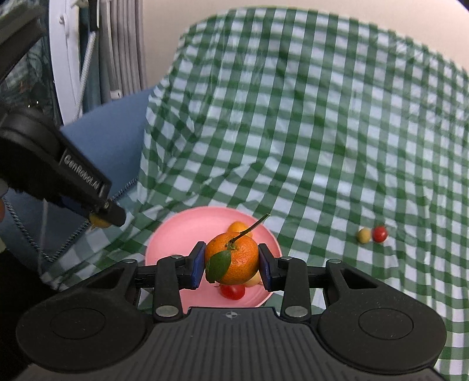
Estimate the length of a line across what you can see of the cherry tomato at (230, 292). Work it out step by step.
Real size ~ 3.2 cm
Opposite edges: (220, 292), (245, 292)
Size in the image = 245 - 220 = 25 px
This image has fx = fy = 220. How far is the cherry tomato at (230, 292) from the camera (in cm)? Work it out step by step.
Depth = focal length * real size / size in the image = 220 * 3.2 / 25 = 28.2 cm
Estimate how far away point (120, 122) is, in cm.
37.0
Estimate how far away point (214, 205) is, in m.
0.420
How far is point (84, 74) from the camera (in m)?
0.538
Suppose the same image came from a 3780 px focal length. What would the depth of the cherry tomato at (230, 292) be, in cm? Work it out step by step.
Depth = focal length * real size / size in the image = 3780 * 3.2 / 25 = 483.8 cm
